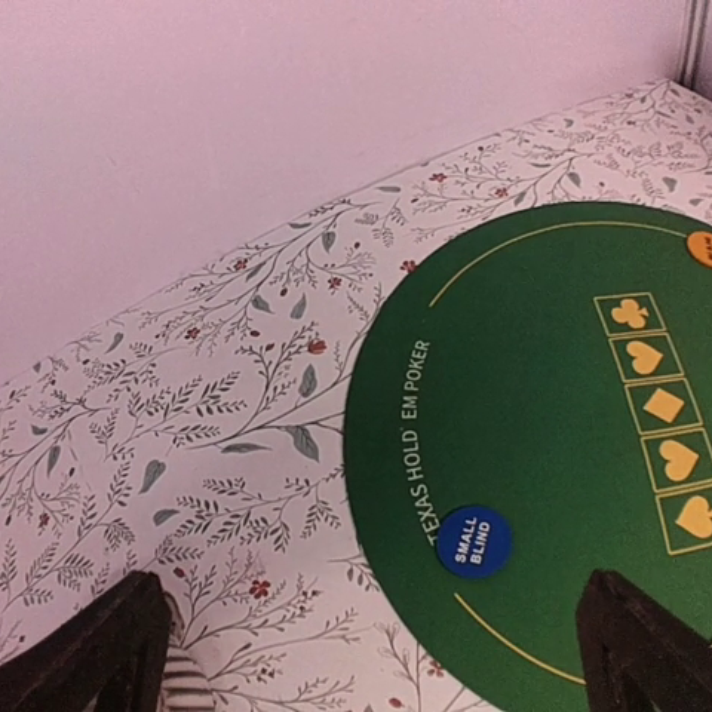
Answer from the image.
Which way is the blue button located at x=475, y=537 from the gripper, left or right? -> right
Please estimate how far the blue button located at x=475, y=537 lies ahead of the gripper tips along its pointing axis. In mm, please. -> 161
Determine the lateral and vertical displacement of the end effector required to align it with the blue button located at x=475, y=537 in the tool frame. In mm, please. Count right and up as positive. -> (66, -152)
